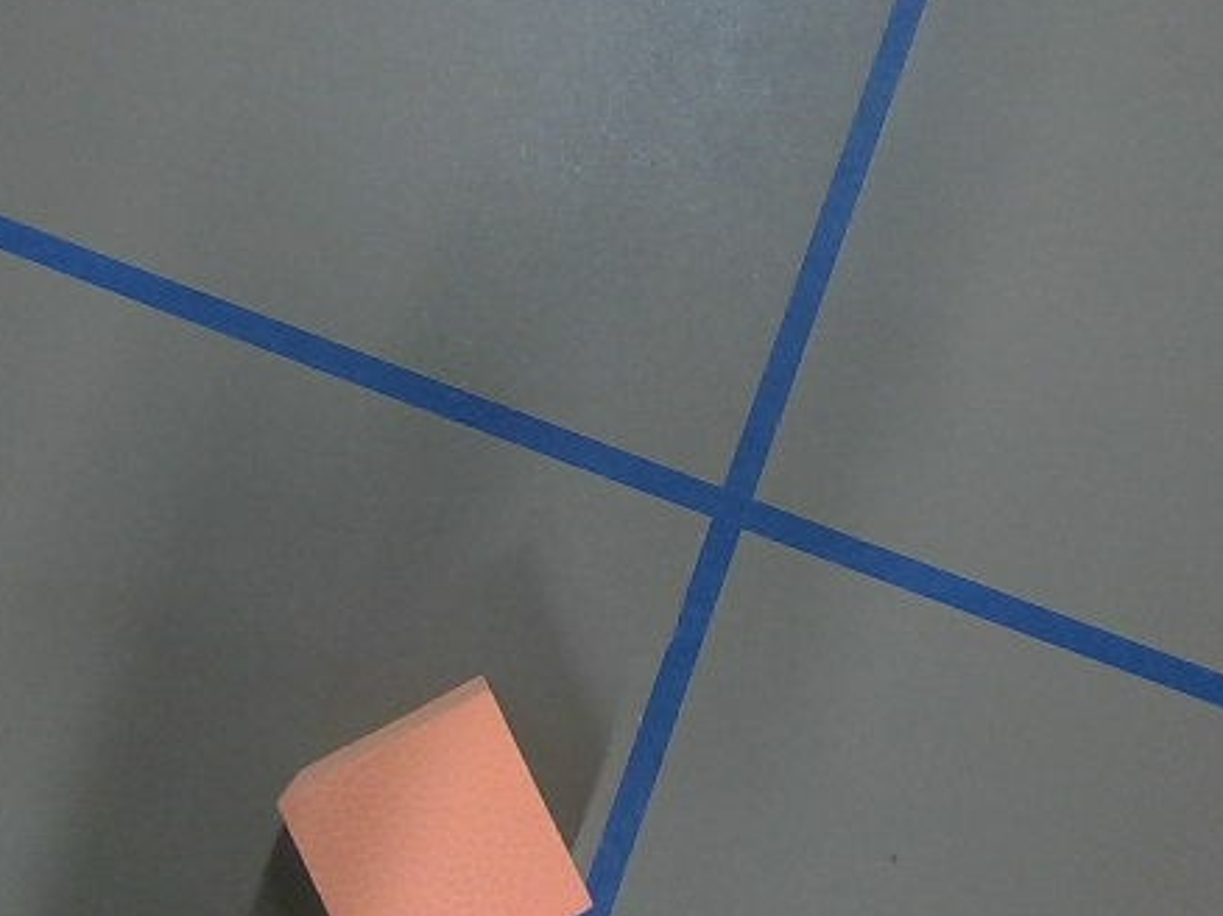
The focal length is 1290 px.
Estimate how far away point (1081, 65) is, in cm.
44.0
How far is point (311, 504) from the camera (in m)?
0.398
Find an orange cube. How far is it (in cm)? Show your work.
Location: (439, 867)
Edge pixels: (325, 900), (540, 798)
Span in the image = √((540 - 325)² + (900 - 798)²) = 238 px
Actual span ≈ 5.9 cm
Depth = focal length × actual span / span in the image = 1290 × 5.9 / 238 = 32.0 cm
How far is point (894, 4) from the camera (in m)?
0.439
